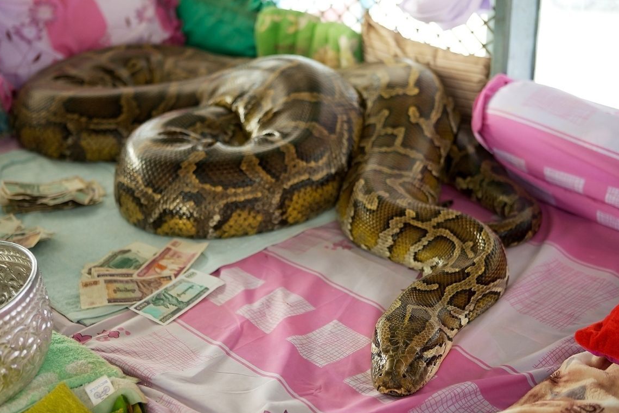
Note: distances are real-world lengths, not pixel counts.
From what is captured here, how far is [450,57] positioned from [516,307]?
5.65 ft

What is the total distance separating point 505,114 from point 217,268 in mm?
1650

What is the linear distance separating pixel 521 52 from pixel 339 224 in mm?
1412

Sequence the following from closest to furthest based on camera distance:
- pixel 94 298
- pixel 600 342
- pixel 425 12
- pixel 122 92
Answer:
pixel 600 342 → pixel 94 298 → pixel 425 12 → pixel 122 92

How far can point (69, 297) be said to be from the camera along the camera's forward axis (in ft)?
9.34

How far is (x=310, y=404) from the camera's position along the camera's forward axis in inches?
86.3

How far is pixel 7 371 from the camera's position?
2.04 m

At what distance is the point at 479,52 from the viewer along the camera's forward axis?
375 cm

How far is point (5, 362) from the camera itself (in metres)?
2.02

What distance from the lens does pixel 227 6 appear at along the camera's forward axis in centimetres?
480

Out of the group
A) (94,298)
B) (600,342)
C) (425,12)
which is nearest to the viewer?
(600,342)

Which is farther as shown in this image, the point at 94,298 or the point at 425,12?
the point at 425,12

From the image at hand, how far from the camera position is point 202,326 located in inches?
104

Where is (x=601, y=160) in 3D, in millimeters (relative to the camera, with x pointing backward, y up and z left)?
(-2908, 210, -1331)

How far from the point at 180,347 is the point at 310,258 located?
82cm

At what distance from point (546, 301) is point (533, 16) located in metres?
1.67

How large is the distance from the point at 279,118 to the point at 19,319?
1.90 m

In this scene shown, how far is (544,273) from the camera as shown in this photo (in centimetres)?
284

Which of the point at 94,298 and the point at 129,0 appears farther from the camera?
the point at 129,0

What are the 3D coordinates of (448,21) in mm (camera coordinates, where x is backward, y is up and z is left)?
(-3426, 994, -746)

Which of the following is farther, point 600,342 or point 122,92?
point 122,92

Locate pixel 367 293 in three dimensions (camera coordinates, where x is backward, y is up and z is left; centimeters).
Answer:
(-281, -38, -26)

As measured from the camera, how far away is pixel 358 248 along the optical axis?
317cm
